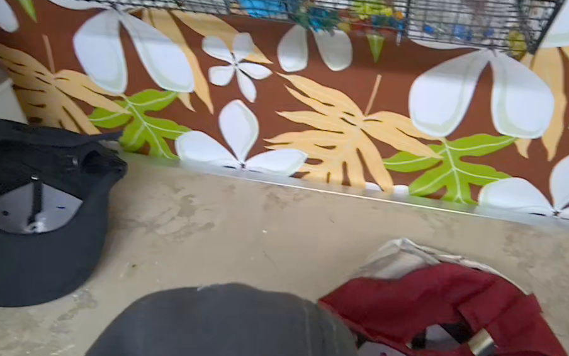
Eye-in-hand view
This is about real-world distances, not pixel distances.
The distance of the spot at pixel 84,280 from the spot at pixel 493,137 is about 56.0 cm.
Relative to the camera, the spot at pixel 280,61 sits at a depth of 60.0 cm.
The distance from the camera to the spot at pixel 78,289 comes out to 54.3 cm.
